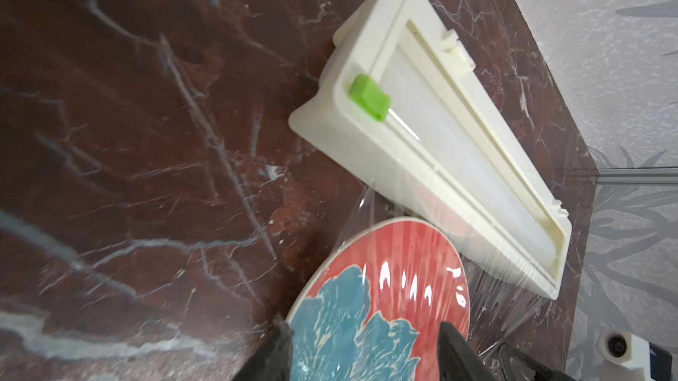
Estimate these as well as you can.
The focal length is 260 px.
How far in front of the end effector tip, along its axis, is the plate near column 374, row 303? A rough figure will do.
10 cm
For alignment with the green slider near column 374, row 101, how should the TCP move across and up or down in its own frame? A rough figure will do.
1 cm right, 7 cm up
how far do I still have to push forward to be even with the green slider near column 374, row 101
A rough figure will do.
7 cm
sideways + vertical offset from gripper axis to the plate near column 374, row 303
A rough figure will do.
1 cm right, 9 cm down
